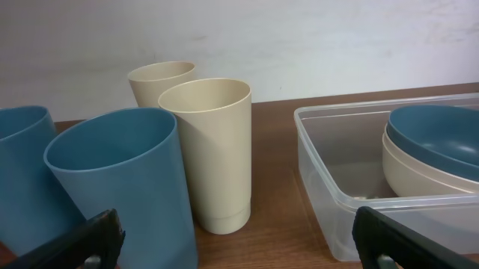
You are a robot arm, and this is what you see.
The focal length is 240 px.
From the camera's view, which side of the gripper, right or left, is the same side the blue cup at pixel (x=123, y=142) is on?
left
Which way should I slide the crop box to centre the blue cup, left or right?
left
